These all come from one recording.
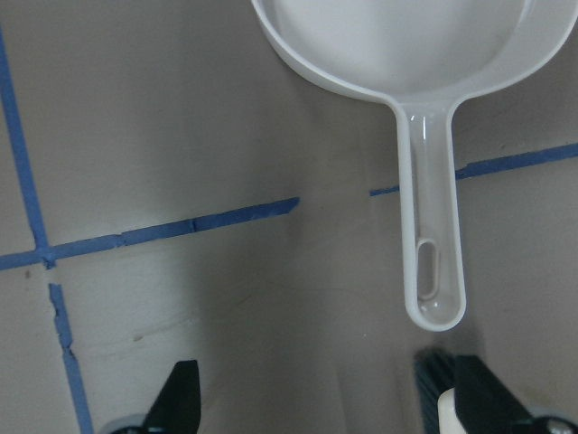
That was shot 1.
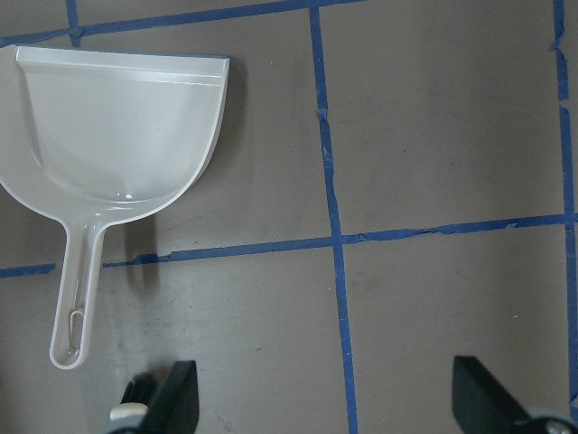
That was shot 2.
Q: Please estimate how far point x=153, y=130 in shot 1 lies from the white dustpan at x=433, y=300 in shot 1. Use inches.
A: About 8.6 inches.
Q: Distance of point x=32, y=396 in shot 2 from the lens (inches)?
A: Roughly 18.4 inches from the viewpoint.
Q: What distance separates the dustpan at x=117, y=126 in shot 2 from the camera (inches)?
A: It's 16.9 inches away.
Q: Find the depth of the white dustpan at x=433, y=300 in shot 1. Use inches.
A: 9.0 inches from the camera.
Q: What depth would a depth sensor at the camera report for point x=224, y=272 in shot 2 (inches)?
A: That's 17.5 inches.
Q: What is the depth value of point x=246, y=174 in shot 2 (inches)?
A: It's roughly 17.0 inches from the lens.
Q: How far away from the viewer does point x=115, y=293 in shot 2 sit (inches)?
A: The depth is 17.7 inches.
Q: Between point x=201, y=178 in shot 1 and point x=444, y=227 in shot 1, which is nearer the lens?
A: The closer one is point x=444, y=227 in shot 1.
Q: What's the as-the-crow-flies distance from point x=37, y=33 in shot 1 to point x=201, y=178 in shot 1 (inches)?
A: I get 5.9 inches.
